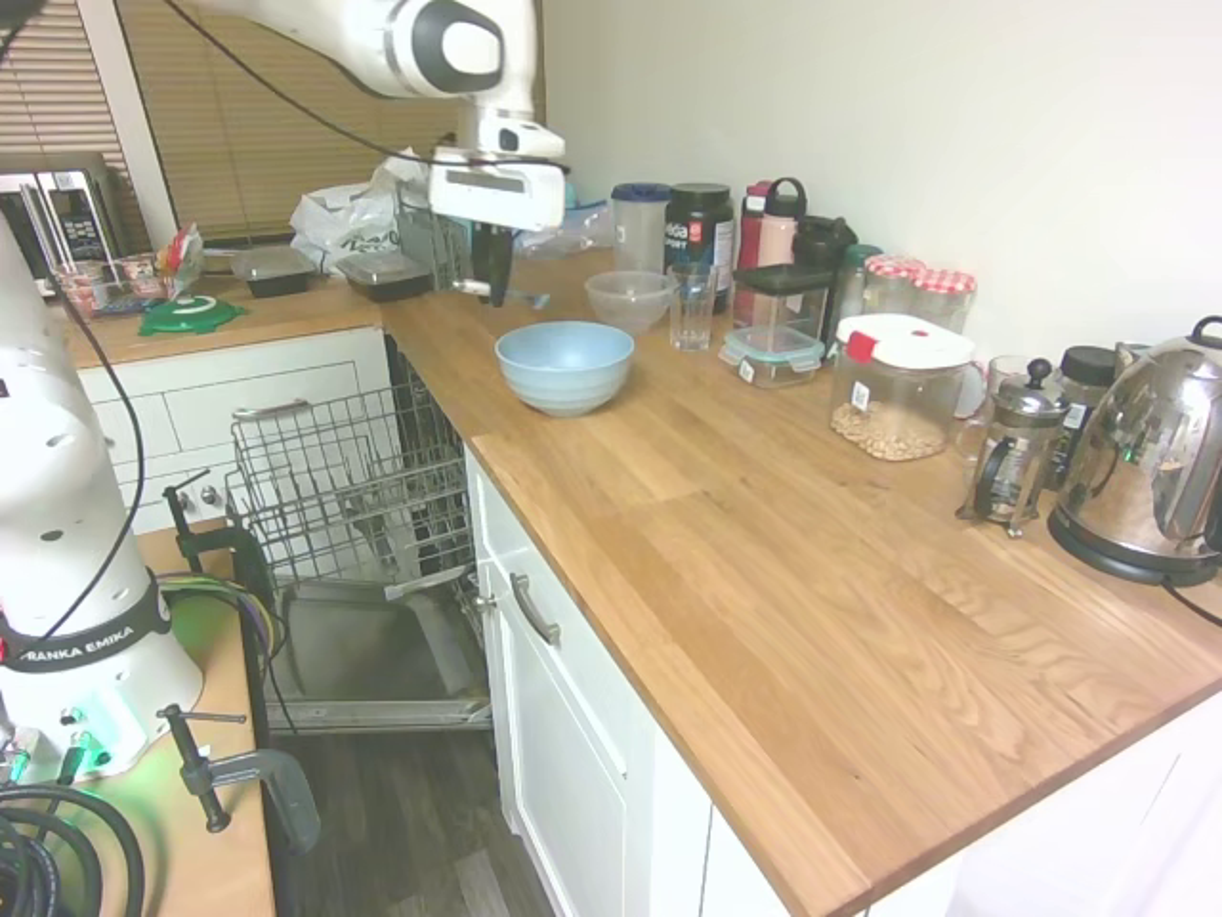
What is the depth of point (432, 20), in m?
0.72
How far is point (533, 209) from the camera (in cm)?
83.4
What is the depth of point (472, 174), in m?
0.89
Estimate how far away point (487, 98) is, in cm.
81.5
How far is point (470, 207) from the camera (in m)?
0.90
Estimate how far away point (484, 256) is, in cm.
91.7
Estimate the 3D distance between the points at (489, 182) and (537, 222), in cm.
9.2
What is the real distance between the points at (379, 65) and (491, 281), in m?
0.26
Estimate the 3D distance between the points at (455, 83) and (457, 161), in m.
0.14
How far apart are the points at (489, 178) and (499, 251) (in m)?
0.08
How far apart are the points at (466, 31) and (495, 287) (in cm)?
28.1
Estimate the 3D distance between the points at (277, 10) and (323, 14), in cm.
5.5
